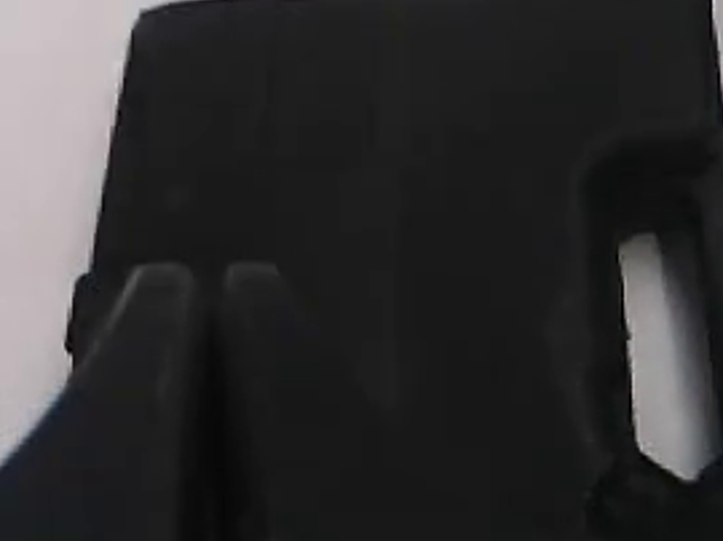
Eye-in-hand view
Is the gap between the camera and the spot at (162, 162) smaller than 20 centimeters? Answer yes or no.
No.
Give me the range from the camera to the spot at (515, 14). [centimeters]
Around 47.3 centimeters.
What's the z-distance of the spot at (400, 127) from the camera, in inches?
Around 18.0 inches.
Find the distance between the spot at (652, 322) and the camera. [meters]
Around 0.472 meters.
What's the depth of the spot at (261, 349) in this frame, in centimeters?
Around 10.0 centimeters.
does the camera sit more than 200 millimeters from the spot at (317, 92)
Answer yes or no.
Yes.
